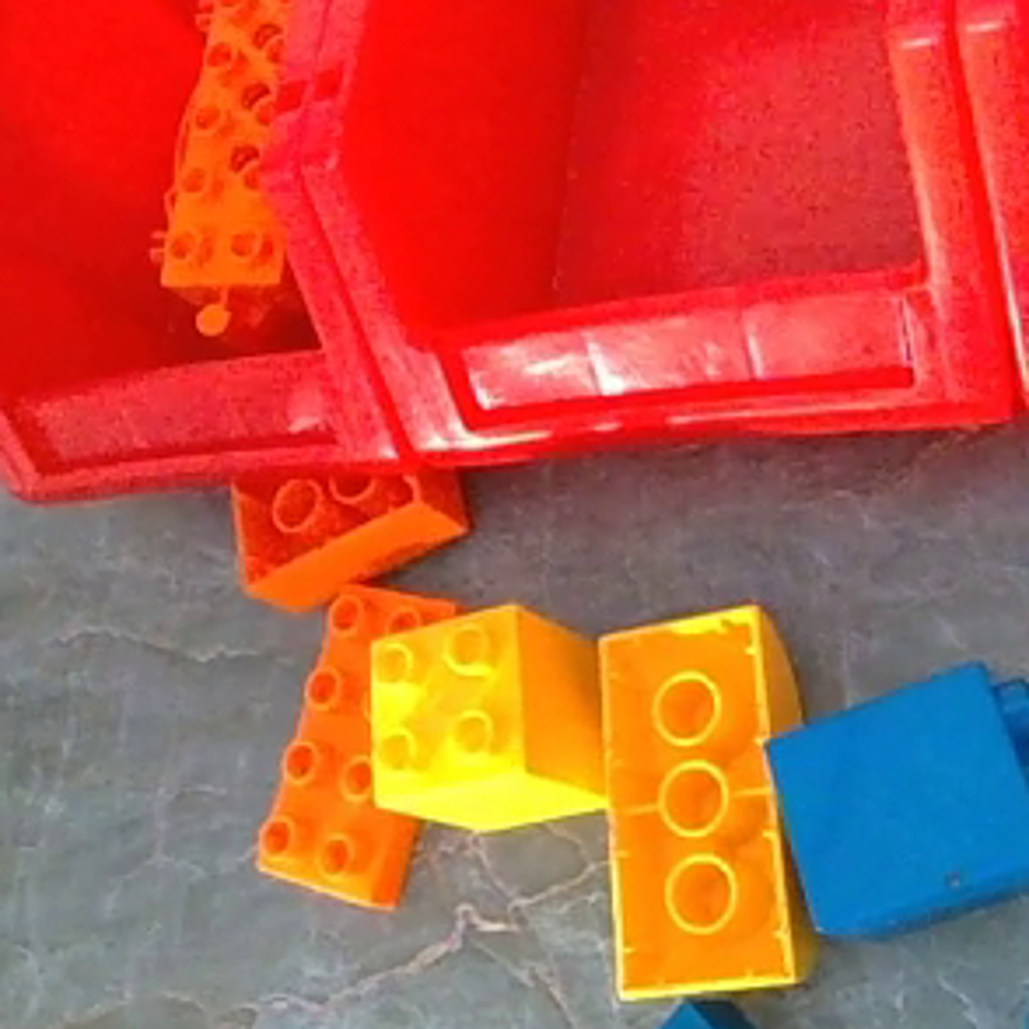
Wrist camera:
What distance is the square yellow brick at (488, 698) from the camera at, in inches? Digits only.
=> 10
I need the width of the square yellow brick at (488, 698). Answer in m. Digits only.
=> 0.04
